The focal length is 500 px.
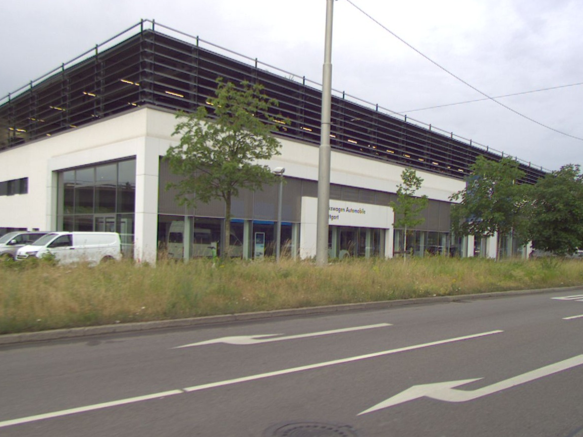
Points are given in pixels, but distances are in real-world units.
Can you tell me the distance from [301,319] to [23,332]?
5.28 meters

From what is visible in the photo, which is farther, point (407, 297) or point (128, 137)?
point (128, 137)

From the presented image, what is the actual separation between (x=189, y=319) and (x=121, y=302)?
57.1 inches

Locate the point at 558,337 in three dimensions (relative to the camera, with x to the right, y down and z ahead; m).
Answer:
(4.65, 2.01, 8.96)

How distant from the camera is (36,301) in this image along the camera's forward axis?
340 inches

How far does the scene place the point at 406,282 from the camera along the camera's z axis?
1500 centimetres

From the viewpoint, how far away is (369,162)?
41814mm

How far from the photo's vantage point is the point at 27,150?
38066 mm

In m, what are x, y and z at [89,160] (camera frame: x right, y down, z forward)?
(-12.37, -3.39, 30.11)

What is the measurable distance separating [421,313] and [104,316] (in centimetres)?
713

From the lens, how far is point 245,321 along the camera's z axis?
9991mm

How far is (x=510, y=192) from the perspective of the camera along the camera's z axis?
1161 inches

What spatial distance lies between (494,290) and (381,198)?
26.2m

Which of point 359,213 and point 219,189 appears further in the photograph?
point 359,213

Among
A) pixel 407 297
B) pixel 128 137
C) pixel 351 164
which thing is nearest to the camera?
pixel 407 297

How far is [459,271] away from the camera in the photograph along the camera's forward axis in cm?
1987

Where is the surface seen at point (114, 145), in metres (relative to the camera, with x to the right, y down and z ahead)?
(-9.98, -3.95, 27.95)

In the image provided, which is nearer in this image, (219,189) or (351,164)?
(219,189)

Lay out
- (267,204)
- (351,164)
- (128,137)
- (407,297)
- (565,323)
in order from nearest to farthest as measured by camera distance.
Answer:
(565,323) → (407,297) → (128,137) → (267,204) → (351,164)

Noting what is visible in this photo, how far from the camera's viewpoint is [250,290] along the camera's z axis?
466 inches

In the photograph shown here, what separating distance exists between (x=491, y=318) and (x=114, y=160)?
2347 cm

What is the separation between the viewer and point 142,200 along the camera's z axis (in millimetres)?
25804

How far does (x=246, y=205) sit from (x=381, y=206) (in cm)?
1471
